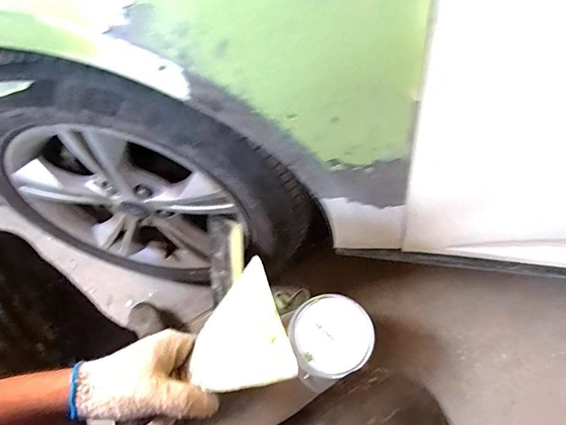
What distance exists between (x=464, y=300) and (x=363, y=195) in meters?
0.512

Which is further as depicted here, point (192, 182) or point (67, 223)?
point (67, 223)

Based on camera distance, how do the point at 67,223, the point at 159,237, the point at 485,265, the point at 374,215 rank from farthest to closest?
the point at 159,237 → the point at 67,223 → the point at 485,265 → the point at 374,215

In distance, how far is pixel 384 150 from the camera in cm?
48.2

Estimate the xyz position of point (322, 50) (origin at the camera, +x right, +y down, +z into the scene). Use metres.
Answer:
(0.039, -0.158, 0.394)

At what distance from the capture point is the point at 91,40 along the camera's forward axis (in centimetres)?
41.0

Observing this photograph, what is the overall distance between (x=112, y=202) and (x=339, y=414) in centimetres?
57.4

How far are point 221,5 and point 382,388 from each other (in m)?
0.389

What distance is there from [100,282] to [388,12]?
0.962 metres

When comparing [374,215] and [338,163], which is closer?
[338,163]

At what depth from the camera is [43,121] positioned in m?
0.574

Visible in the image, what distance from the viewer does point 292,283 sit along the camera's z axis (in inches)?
38.51

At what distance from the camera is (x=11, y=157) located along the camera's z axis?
0.684 meters

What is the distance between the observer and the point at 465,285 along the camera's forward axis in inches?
36.61

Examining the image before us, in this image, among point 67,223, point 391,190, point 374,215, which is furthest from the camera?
point 67,223

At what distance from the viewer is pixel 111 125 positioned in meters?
0.557

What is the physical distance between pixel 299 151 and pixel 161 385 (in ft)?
0.955

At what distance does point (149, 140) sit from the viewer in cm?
57.2

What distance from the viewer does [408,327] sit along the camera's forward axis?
35.96 inches

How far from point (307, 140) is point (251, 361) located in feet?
0.827

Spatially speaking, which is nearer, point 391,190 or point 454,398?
point 391,190

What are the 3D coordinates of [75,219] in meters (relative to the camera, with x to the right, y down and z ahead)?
(-0.442, 0.016, 0.862)

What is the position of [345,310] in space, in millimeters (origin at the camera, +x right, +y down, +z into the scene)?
(121, 189, 781)
